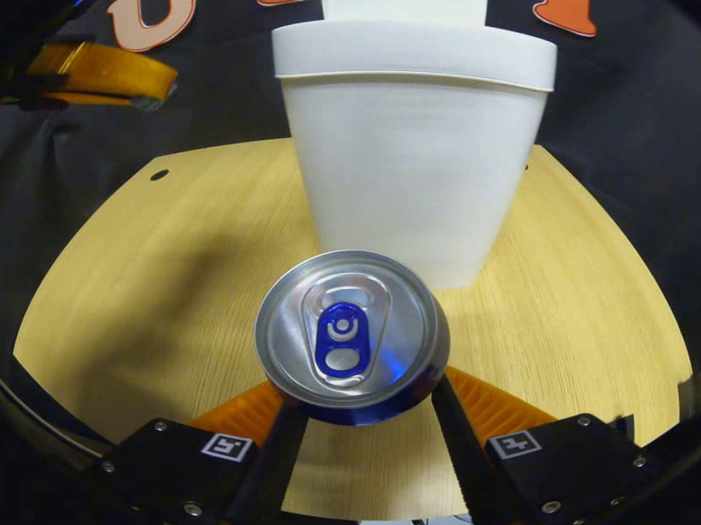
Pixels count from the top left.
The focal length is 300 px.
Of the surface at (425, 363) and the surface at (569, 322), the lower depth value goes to the surface at (425, 363).
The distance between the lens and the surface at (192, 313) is 30.8 cm.
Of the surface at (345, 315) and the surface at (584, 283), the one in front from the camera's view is the surface at (345, 315).
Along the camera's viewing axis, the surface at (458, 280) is 29.0 cm out.
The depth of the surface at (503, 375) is 22.1 cm.
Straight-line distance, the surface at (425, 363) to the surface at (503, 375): 19.4 cm.
